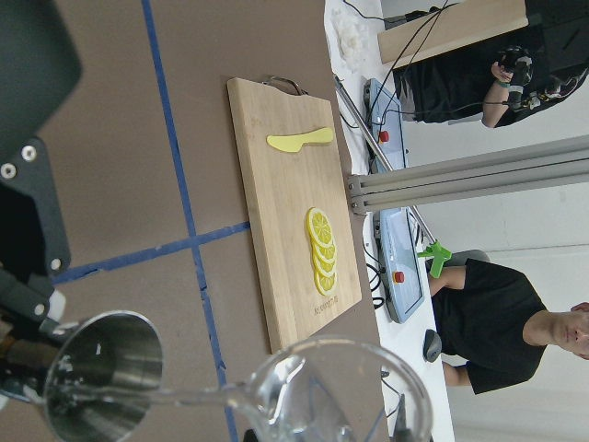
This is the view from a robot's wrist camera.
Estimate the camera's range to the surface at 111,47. 37.5 centimeters from the camera.
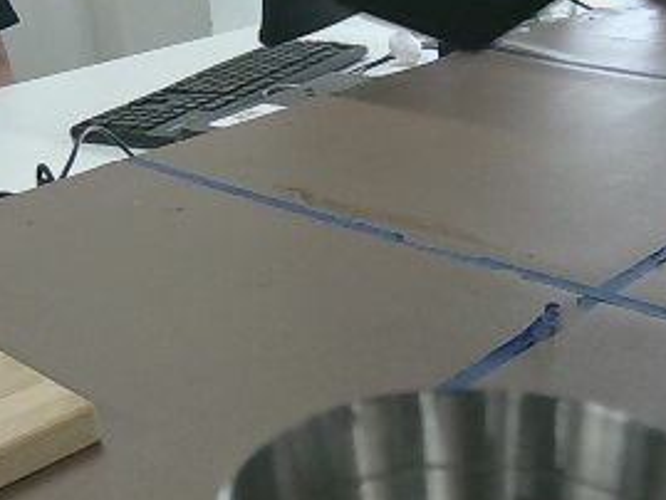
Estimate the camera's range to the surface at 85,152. 122.3 centimeters from the camera.
